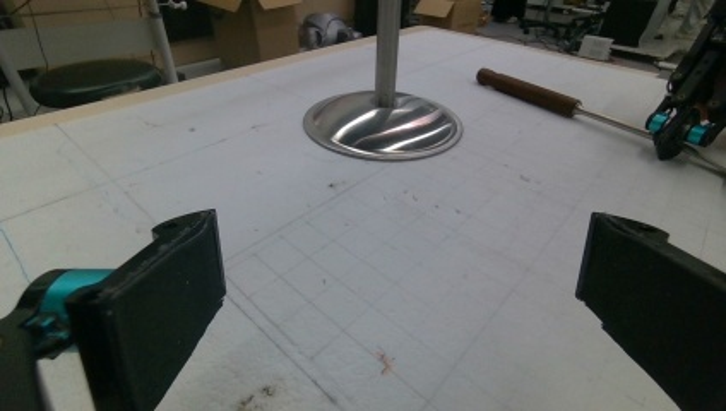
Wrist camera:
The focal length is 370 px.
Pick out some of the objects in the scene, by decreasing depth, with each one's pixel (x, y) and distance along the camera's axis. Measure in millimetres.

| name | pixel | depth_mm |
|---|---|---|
| cardboard box | [245, 31] | 2017 |
| black round stool | [74, 84] | 911 |
| wooden handled metal rod | [562, 105] | 391 |
| round metal stand | [386, 124] | 338 |

